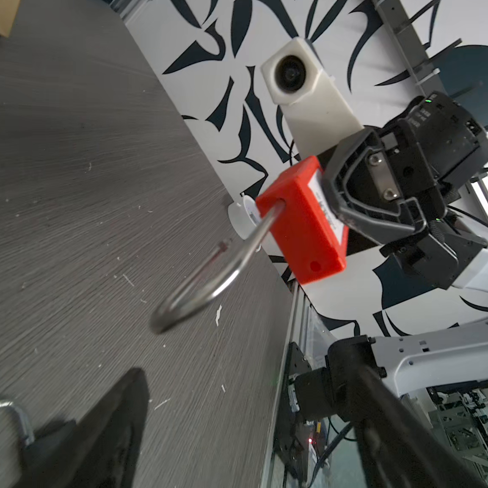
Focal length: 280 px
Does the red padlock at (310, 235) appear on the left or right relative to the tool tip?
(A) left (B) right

(B)

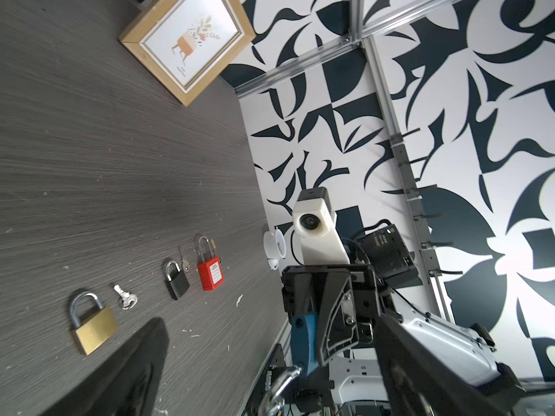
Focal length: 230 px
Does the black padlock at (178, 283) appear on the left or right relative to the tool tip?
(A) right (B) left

(B)

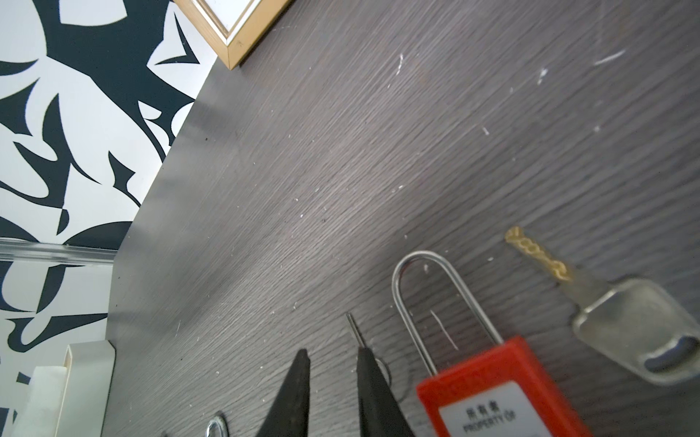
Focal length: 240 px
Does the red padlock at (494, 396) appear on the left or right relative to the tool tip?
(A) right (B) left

(A)

